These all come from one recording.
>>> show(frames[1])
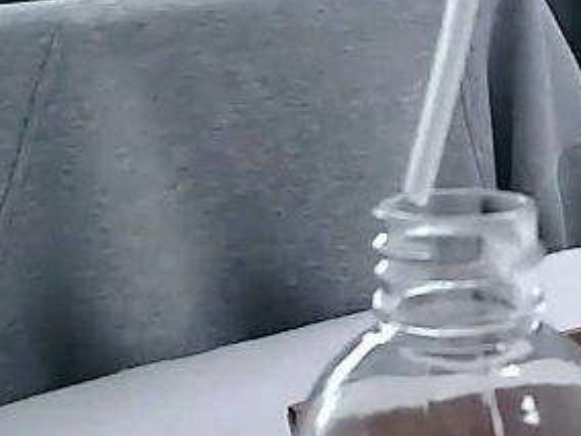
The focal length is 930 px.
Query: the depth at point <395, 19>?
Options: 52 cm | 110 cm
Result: 52 cm
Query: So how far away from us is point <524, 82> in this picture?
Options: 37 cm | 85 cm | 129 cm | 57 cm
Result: 57 cm
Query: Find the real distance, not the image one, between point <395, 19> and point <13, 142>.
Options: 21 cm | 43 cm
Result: 21 cm
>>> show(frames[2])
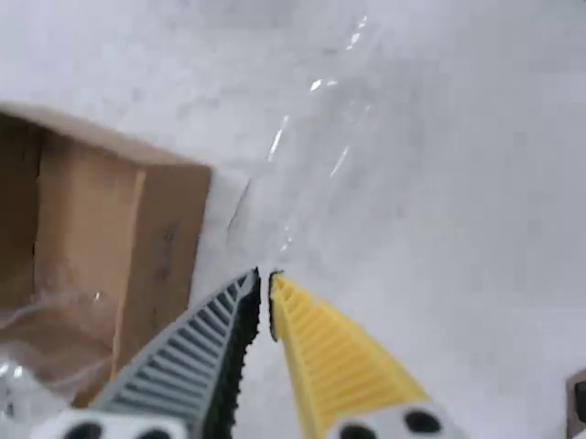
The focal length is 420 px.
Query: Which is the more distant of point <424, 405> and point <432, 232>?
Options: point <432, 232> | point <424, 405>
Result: point <432, 232>
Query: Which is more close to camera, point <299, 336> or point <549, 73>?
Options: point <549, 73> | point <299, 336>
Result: point <299, 336>
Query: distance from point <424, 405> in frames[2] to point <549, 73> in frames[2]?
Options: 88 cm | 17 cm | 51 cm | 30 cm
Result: 17 cm
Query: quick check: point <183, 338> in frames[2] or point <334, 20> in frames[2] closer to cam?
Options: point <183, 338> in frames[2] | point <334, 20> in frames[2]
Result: point <183, 338> in frames[2]
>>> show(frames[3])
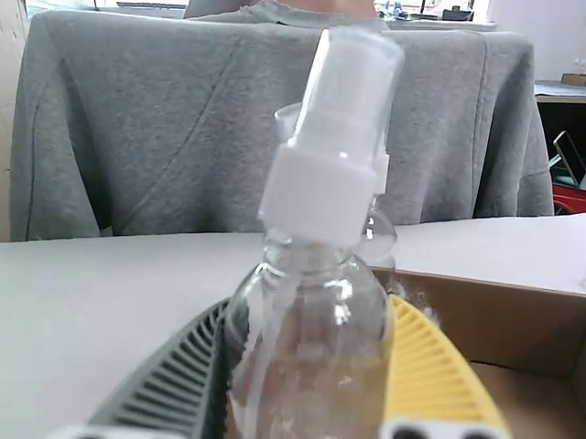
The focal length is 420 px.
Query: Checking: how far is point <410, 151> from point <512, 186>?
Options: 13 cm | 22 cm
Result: 13 cm
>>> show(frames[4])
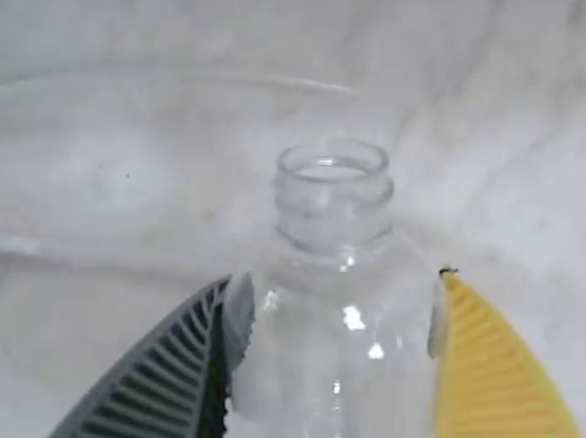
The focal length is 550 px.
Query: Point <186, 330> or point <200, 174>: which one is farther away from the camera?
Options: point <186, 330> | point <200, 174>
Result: point <200, 174>
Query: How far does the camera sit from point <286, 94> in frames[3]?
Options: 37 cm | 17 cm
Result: 37 cm
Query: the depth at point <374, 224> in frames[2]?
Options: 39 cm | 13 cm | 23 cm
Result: 23 cm
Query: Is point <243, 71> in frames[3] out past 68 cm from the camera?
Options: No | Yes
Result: No
